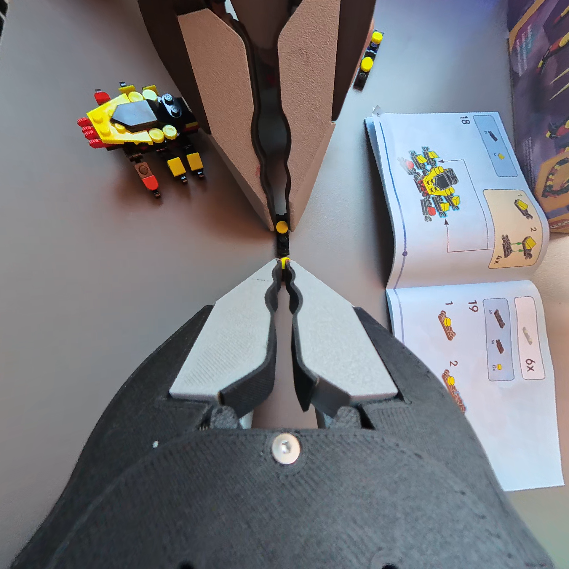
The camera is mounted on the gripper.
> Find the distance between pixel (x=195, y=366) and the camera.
approx. 7 cm
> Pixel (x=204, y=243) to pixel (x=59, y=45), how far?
approx. 18 cm
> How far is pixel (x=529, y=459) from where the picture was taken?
approx. 16 cm
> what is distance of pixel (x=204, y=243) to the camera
approx. 16 cm
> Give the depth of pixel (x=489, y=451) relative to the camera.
approx. 15 cm
